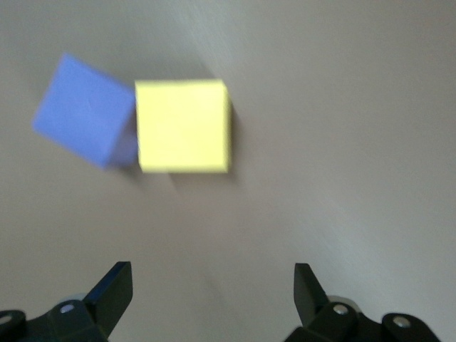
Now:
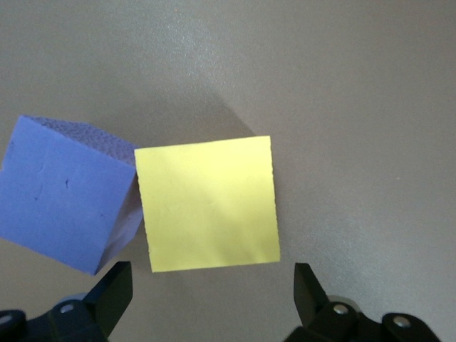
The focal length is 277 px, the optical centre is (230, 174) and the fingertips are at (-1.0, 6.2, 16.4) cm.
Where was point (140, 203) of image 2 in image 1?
[137, 125]
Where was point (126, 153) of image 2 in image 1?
[130, 89]
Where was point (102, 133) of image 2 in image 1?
[115, 79]
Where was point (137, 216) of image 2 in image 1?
[135, 142]
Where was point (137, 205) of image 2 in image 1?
[135, 131]
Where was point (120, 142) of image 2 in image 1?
[127, 85]
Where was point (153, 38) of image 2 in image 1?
[159, 14]
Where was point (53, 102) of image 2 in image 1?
[82, 56]
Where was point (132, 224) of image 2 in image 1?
[131, 146]
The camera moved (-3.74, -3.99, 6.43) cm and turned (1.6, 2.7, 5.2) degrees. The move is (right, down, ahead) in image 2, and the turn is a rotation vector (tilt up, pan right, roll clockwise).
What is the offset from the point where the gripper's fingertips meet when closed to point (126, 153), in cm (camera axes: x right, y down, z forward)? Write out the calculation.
In image 1: (130, 89)
Lens distortion: small
With the camera's turn undone = (130, 89) rotated by (-1.6, -2.7, -5.2) degrees = (109, 106)
Disparity in y = 106 - 153 = -47 px
Pixels from centre = 106 - 174 = -68 px
Depth = (focal length · move down - pixels from centre · move ahead) / disparity = (277 · (-3.99) - (-68) · 6.43) / (-47) = (-1105.23 - (-437.24)) / (-47) = -667.99 / (-47) = 14.2 cm
Right of the camera = (x - centre x) · depth / focal length = (126 - 230) · 14.2 / 277 = -5.3 cm
Down from the camera = (y - centre y) · depth / focal length = (153 - 174) · 14.2 / 277 = -1.1 cm
From the fingertips = (right, down, depth) - fingertips = (-5.3, -1.1, 14.2) - (-1.0, 6.2, 16.4) = (-4.3, -7.3, -2.2) cm
Would closing now pinch that exact spot? no
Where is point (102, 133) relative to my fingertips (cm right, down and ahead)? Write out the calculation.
In image 1: (115, 79)
Lens distortion: small
With the camera's turn undone = (115, 79) rotated by (-1.6, -2.7, -5.2) degrees = (93, 97)
Disparity in y = 97 - 133 = -36 px
Pixels from centre = 97 - 174 = -77 px
Depth = (focal length · move down - pixels from centre · move ahead) / disparity = (277 · (-3.99) - (-77) · 6.43) / (-36) = (-1105.23 - (-495.11)) / (-36) = -610.12 / (-36) = 16.9 cm
Right of the camera = (x - centre x) · depth / focal length = (102 - 230) · 16.9 / 277 = -7.8 cm
Down from the camera = (y - centre y) · depth / focal length = (133 - 174) · 16.9 / 277 = -2.5 cm
From the fingertips = (right, down, depth) - fingertips = (-7.8, -2.5, 16.9) - (-1.0, 6.2, 16.4) = (-6.8, -8.7, 0.5) cm
Would closing now pinch that exact spot? no
